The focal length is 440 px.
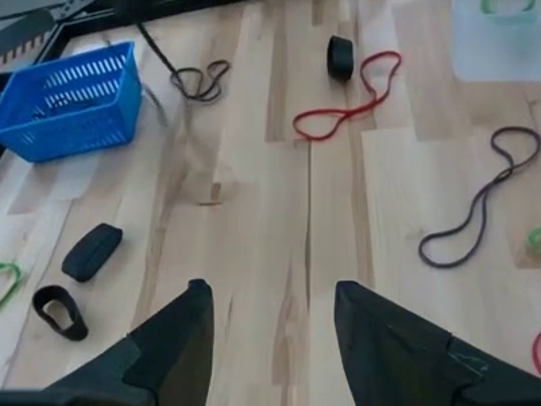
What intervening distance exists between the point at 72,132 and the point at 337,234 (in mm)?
283

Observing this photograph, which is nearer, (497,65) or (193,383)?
(193,383)

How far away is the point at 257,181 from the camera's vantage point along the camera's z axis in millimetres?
381

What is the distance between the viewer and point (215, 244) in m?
0.346

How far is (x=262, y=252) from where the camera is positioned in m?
0.333

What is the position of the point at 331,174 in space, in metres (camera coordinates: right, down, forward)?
(0.049, -0.023, 0.368)

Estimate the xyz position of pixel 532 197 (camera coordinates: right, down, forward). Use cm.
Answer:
(18.1, -0.3, 31.8)

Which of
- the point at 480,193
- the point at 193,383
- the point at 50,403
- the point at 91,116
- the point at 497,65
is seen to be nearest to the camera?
the point at 50,403

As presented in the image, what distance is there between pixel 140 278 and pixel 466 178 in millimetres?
261

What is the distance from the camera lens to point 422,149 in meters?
0.366

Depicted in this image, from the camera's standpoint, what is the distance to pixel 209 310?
0.090 meters

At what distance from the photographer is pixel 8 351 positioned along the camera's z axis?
1.048 ft

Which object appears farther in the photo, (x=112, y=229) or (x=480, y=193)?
(x=112, y=229)

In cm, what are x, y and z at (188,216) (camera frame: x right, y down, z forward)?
(-7.1, 1.2, 37.1)

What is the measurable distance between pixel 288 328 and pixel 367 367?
0.694ft

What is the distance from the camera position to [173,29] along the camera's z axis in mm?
584

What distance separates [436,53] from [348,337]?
40.9 cm

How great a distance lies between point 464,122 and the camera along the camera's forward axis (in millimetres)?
375

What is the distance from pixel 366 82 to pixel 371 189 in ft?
0.433

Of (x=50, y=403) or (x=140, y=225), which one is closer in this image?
(x=50, y=403)

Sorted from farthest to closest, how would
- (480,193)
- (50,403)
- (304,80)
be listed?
1. (304,80)
2. (480,193)
3. (50,403)

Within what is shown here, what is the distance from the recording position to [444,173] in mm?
346

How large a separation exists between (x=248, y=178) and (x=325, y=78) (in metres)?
0.142
